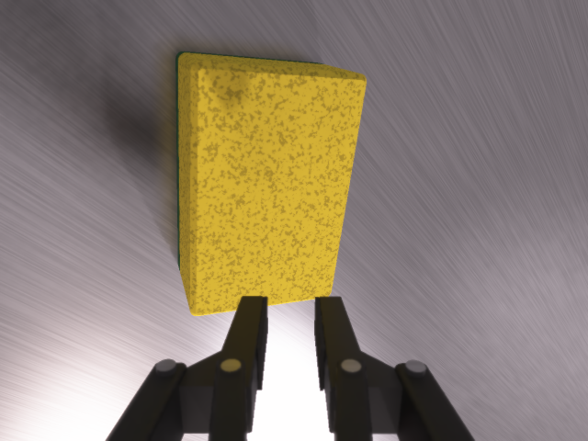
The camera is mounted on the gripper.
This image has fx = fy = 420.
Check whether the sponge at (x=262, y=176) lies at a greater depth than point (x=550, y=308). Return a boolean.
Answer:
False
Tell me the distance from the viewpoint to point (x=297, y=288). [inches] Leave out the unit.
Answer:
6.9
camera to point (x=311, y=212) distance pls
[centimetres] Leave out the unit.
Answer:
16.3
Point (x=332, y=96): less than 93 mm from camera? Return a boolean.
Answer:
False
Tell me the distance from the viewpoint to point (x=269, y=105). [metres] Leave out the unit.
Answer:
0.139
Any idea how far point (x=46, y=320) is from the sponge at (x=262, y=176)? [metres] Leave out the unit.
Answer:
0.119
